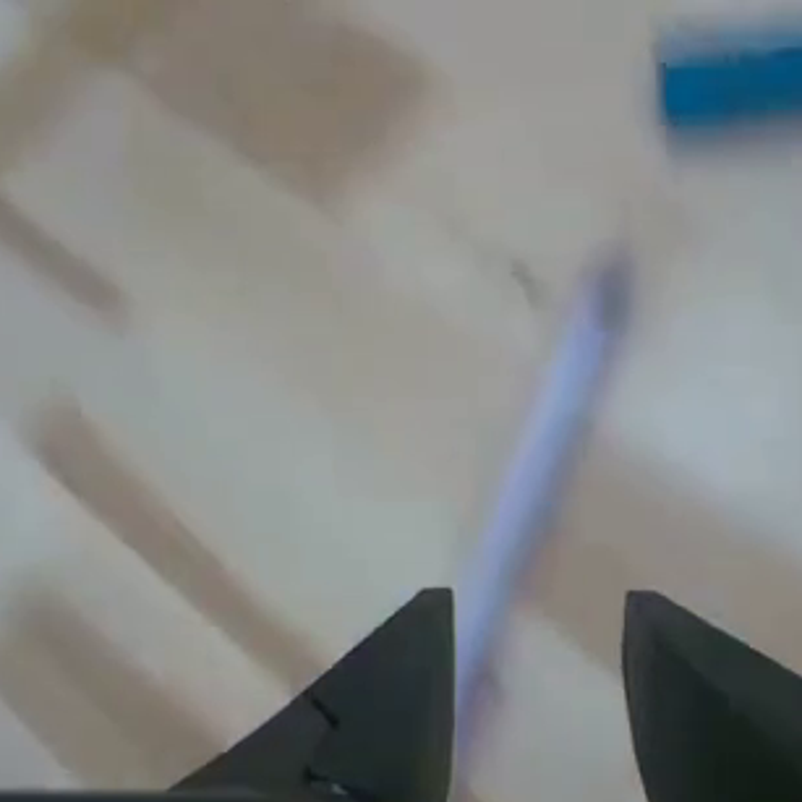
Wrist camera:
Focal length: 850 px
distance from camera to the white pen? 17.6 centimetres
